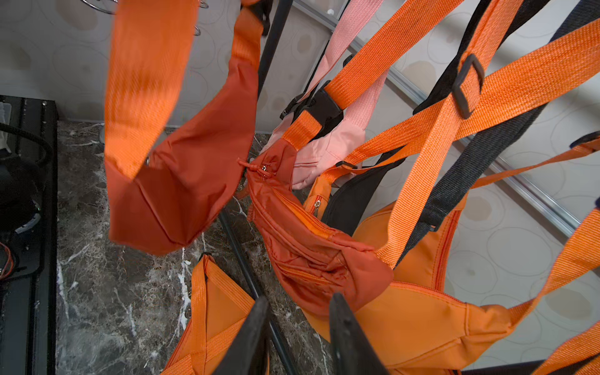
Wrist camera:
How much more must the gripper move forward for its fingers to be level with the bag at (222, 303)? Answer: about 20.1 centimetres
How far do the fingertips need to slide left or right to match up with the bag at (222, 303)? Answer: left: 15.0 centimetres
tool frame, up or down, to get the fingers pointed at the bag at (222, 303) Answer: down
